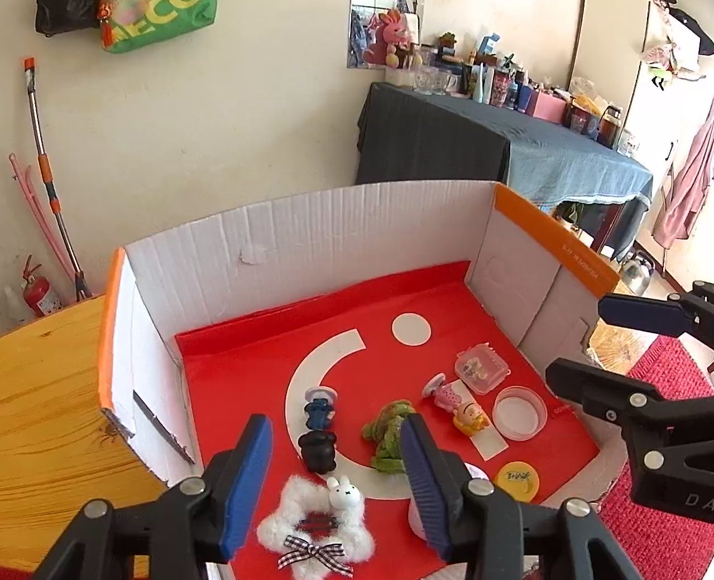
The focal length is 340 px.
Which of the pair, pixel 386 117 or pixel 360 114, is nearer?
pixel 386 117

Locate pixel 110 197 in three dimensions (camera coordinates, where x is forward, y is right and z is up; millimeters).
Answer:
(938, -840, 354)

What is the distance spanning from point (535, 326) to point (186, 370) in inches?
10.78

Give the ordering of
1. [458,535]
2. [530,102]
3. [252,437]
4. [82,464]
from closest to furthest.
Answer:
[458,535] < [252,437] < [82,464] < [530,102]

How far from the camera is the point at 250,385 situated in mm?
223

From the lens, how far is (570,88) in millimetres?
1319

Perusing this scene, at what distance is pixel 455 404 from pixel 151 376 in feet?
0.62

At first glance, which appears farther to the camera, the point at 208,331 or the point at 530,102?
the point at 530,102

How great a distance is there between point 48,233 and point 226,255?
1.18 meters

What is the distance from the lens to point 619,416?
95 millimetres

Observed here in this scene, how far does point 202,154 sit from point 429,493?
121.6 centimetres

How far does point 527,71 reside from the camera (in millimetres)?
1228

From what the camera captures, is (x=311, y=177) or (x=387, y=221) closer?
(x=387, y=221)

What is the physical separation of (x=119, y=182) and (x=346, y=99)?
0.85 m

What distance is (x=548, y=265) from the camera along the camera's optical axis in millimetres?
227

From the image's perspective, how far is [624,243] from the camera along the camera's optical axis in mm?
1354

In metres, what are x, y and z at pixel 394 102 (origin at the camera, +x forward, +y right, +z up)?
(1.013, 0.130, 0.626)

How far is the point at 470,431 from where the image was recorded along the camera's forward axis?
0.20 meters

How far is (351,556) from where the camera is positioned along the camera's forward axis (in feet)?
0.43

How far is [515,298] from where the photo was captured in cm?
26.6

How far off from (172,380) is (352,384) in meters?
0.12

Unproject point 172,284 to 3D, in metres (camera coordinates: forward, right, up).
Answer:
(0.193, -0.115, 0.006)

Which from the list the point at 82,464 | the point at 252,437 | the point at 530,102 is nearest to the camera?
the point at 252,437
